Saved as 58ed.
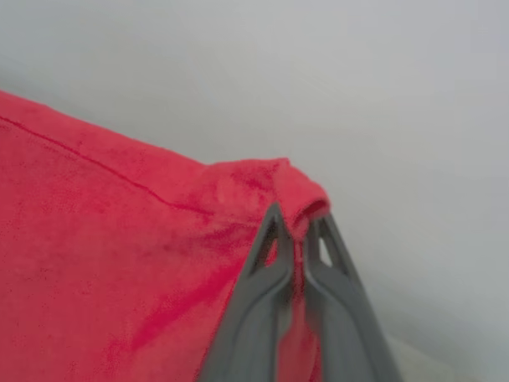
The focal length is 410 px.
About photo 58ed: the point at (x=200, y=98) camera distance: 516 millimetres.
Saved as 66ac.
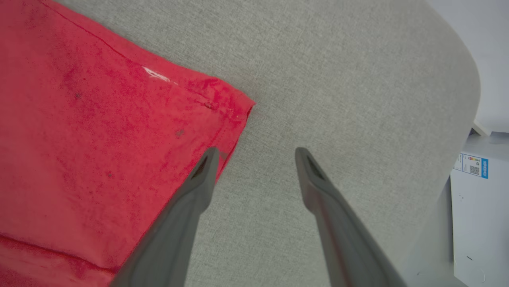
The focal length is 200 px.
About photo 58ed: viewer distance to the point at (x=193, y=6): 442 millimetres.
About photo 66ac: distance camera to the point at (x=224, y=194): 174 millimetres.
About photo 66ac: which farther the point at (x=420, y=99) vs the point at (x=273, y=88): The point at (x=420, y=99).
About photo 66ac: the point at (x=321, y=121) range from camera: 183 millimetres.
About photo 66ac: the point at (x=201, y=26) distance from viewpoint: 149 millimetres.
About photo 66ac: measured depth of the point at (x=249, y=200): 180 millimetres.
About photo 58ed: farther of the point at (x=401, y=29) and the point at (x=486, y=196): The point at (x=486, y=196).
